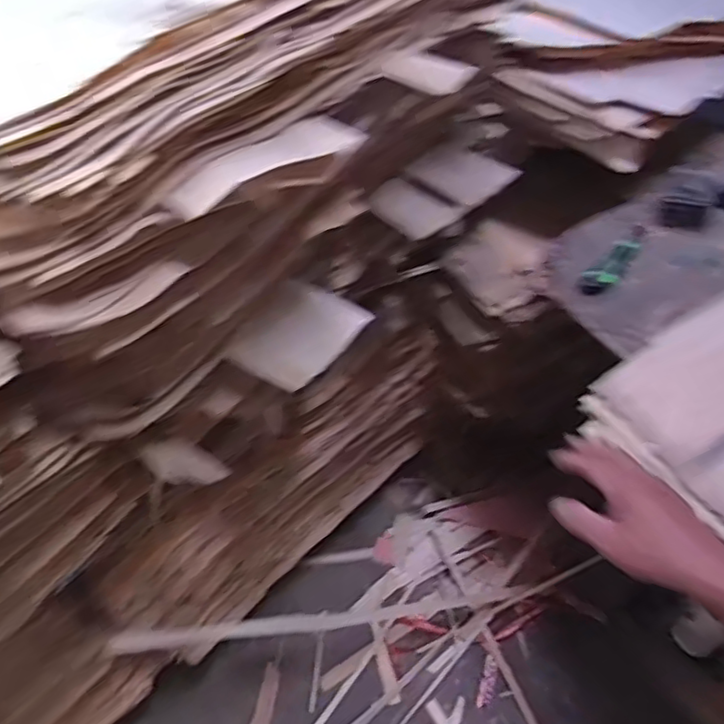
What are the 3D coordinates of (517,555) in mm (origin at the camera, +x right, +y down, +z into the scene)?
(359, 447, 1489)

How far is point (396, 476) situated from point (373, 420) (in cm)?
40.1

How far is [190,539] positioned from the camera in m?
1.11

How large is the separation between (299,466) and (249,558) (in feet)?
0.78

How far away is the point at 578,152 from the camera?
1183 millimetres

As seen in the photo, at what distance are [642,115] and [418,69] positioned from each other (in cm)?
54.1

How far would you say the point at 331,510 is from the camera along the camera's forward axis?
4.958ft

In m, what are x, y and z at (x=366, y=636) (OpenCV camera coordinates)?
(0.010, 0.616, 1.448)

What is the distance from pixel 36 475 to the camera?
24.53 inches

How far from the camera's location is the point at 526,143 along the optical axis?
50.41 inches

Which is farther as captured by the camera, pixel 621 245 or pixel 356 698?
pixel 356 698

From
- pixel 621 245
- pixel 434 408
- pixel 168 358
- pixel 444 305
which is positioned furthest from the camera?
pixel 434 408

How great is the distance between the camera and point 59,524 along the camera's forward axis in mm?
762

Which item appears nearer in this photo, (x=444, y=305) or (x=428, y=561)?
(x=444, y=305)

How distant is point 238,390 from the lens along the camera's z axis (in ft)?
2.83

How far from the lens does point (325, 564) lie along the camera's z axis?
5.160ft

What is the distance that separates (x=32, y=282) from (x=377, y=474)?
1181 mm

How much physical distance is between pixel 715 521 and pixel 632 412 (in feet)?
0.56

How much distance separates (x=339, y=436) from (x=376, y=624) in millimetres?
471

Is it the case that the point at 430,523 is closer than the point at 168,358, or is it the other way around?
the point at 168,358

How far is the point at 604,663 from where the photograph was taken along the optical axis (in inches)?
51.45

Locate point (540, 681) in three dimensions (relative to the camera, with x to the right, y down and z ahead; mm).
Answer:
(373, 668, 1349)

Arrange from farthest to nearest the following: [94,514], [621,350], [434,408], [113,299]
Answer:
[434,408], [621,350], [94,514], [113,299]
